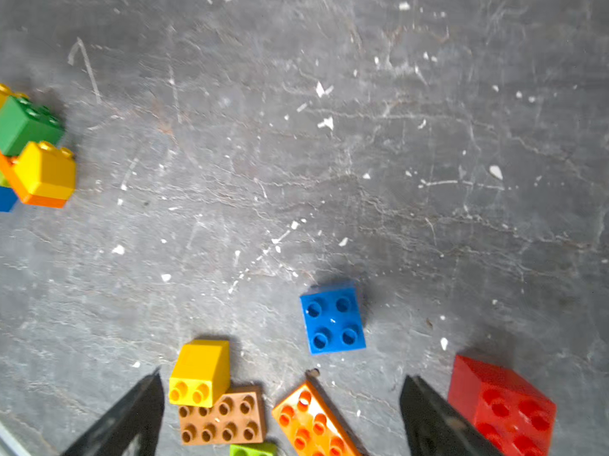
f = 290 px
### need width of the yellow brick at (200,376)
Probably around 3.9 cm.

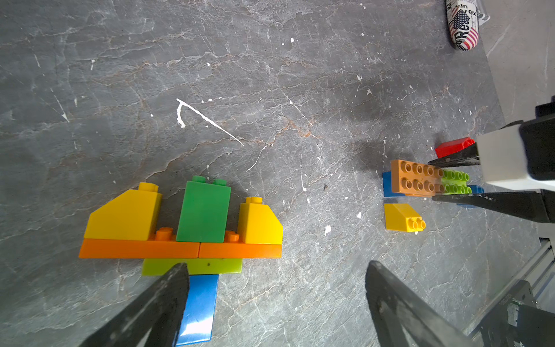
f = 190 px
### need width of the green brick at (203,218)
Probably around 3.1 cm.

